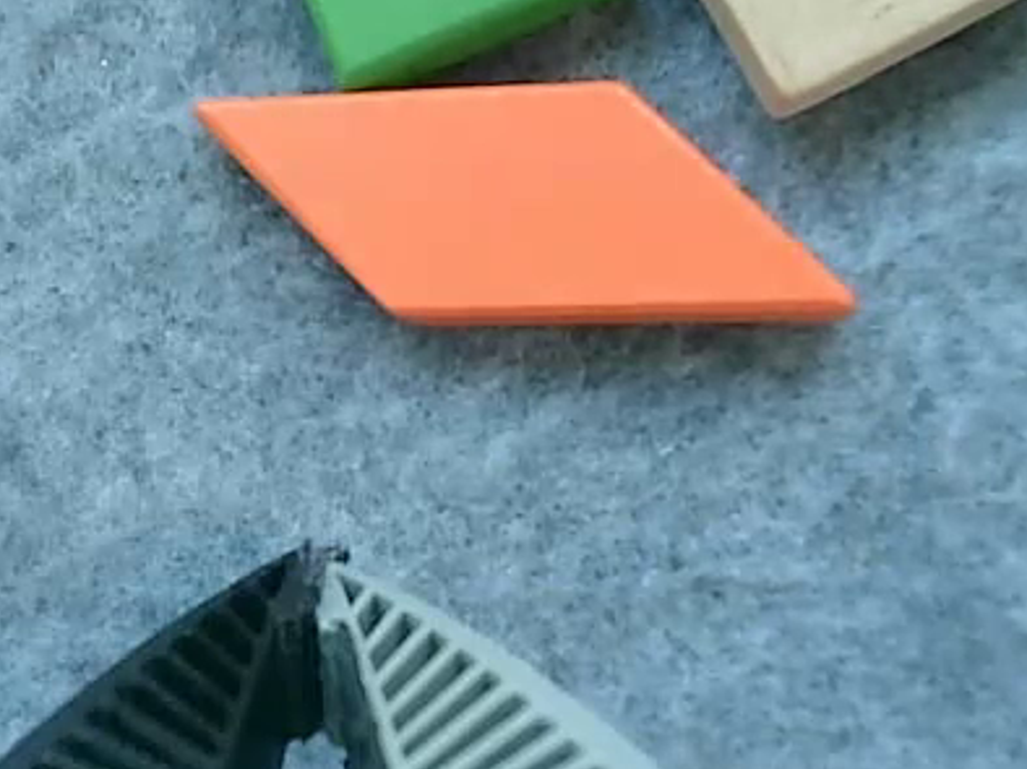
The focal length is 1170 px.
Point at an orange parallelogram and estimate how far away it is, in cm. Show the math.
Location: (517, 202)
Opposite edges: (525, 84), (527, 321)
Apparent span = sqrt((527 - 525)^2 + (321 - 84)^2) = 237 px
Physical span: about 2.5 cm
Depth = focal length * physical span / apparent span = 1170 * 2.5 / 237 = 12.3 cm
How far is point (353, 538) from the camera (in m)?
0.136
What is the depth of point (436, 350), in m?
0.136
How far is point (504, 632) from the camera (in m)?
0.132
